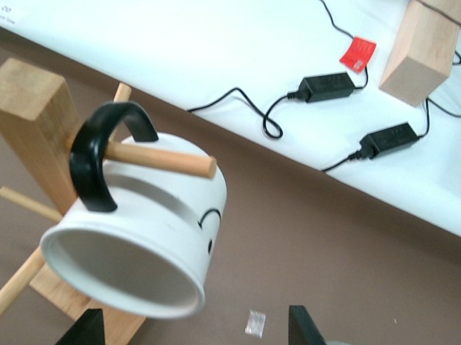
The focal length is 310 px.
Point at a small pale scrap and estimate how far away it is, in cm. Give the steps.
Position in the image: (257, 317)
Opposite edges: (253, 334), (258, 312)
Size in the image = sqrt((258 - 253)^2 + (334 - 312)^2) = 23 px
True size ≈ 2.9 cm
Depth = focal length * true size / size in the image = 310 * 2.9 / 23 = 39.1 cm
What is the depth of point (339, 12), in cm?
75.1
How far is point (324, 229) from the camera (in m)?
0.504
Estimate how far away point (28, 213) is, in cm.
42.7
